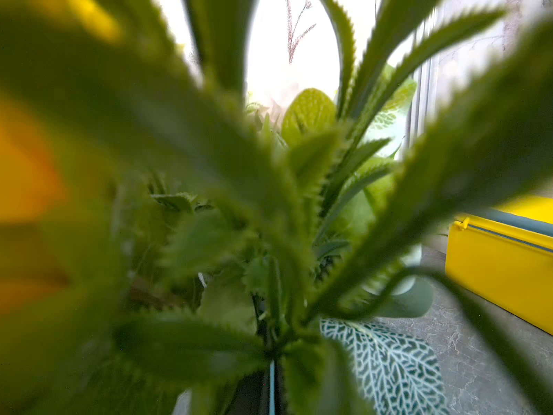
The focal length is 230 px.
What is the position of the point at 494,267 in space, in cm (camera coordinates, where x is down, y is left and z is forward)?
(9.6, -37.5, 41.4)

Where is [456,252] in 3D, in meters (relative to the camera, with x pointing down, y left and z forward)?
(0.083, -0.355, 0.472)

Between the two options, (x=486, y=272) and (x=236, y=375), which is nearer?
(x=236, y=375)

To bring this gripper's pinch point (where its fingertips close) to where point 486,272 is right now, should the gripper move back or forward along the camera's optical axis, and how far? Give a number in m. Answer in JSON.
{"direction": "forward", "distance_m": 0.332}

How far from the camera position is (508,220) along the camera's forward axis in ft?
1.246

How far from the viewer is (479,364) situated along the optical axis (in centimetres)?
32.9

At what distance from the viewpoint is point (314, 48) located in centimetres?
47.5

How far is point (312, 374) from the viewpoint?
6.1 cm

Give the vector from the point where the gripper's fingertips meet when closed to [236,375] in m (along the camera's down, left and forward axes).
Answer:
(-0.012, 0.007, -0.041)

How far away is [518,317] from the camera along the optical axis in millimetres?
397

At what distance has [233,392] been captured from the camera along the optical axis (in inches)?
2.42

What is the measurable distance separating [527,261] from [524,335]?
104 mm

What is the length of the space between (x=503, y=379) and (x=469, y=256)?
19.9 centimetres

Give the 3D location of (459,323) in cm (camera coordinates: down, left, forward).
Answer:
(17.8, -30.0, 39.2)

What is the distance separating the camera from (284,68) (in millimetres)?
453

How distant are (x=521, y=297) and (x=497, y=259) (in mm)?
60

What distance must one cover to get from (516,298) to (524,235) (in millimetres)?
106

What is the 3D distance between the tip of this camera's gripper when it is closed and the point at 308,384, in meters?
0.037

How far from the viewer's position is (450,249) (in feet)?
1.584

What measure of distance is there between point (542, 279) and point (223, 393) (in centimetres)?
50.5

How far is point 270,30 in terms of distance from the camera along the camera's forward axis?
0.426m

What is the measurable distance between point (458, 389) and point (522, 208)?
308 mm
